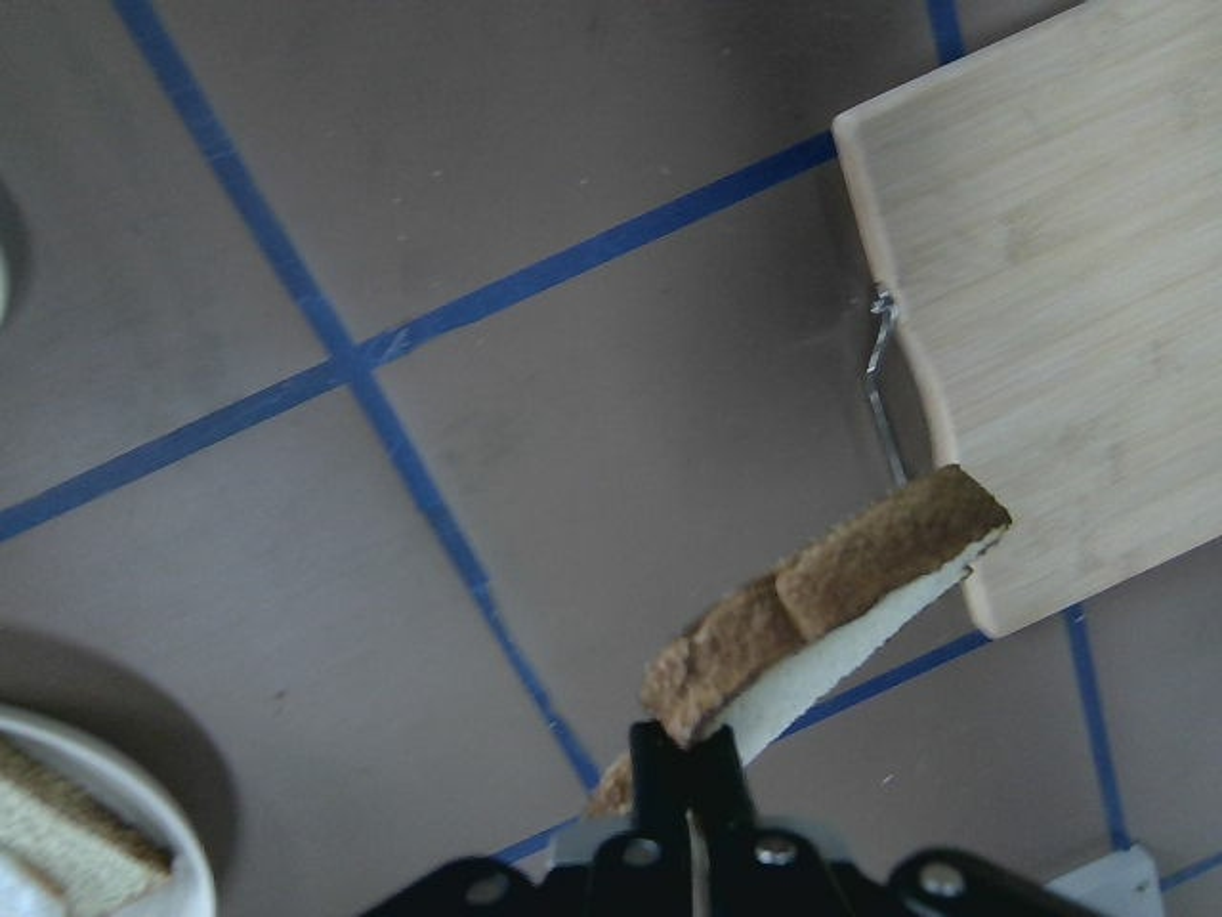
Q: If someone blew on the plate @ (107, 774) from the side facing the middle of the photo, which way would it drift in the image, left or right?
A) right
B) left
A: B
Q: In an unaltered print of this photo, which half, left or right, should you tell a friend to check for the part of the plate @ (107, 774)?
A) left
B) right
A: A
